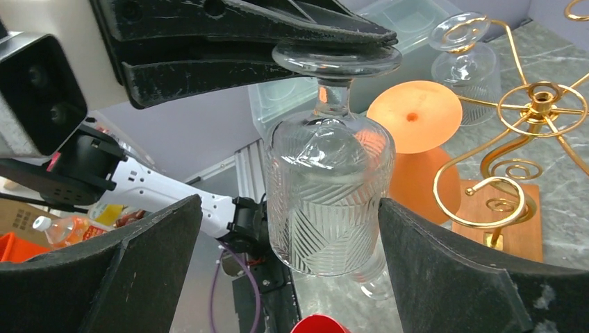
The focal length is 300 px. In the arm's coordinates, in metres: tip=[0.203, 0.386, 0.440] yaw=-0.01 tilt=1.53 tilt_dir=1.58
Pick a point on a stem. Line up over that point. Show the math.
Stem: at (332, 105)
Where the gripper would land: (288, 202)
Offset right in the picture ≈ 0.034 m
Offset up in the picture ≈ 0.033 m
Picture right, in the arm's axes = (cos(yaw), sin(yaw)) = (cos(-0.01), sin(-0.01)) = (1.000, -0.010)
Picture up, in the arm's axes = (-sin(yaw), cos(yaw)) = (0.010, 1.000)
Move = offset right · picture right + offset up · picture up = 0.034 · (1.000, -0.010) + 0.033 · (0.010, 1.000) = (0.034, 0.033) m
New position = tip + move = (0.203, 0.386) + (0.034, 0.033) = (0.237, 0.419) m
Length of the move = √(0.034² + 0.033²) = 0.047 m
Lined up already (within 0.02 m)? 0.047 ≥ 0.02, so no
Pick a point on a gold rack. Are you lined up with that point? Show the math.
Gold rack: at (540, 111)
Where the gripper would land: (288, 202)
Offset right in the picture ≈ 0.165 m
Offset up in the picture ≈ 0.098 m
Picture right, in the arm's axes = (cos(yaw), sin(yaw)) = (cos(-0.01), sin(-0.01)) = (1.000, -0.010)
Picture up, in the arm's axes = (-sin(yaw), cos(yaw)) = (0.010, 1.000)
Move = offset right · picture right + offset up · picture up = 0.165 · (1.000, -0.010) + 0.098 · (0.010, 1.000) = (0.166, 0.096) m
New position = tip + move = (0.203, 0.386) + (0.166, 0.096) = (0.369, 0.482) m
Length of the move = √(0.166² + 0.096²) = 0.192 m
Lined up (within 0.02 m)? 0.192 ≥ 0.02, so no
